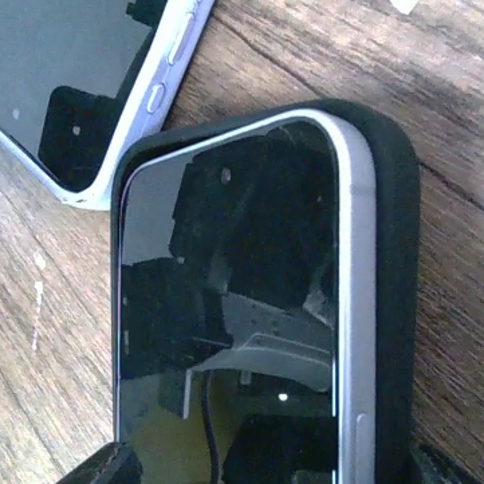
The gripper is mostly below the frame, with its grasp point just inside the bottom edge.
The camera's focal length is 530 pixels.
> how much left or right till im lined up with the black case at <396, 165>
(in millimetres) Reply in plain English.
The TCP must translate sideways to align with the black case at <396, 165>, by 18 mm right.
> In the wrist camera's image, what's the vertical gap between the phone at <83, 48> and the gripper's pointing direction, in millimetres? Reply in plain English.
The up/down offset of the phone at <83, 48> from the tool axis, in the tool frame, is 70 mm up.
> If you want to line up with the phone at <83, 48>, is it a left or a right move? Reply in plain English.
The lateral correction needed for the phone at <83, 48> is to the left.
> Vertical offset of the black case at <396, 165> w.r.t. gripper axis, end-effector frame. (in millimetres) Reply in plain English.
In the end effector frame, the vertical misalignment between the approach axis and the black case at <396, 165> is 55 mm up.
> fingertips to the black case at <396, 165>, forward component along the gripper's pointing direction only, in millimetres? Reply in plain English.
Along the tool axis, the black case at <396, 165> sits beyond the tool tip by 6 mm.
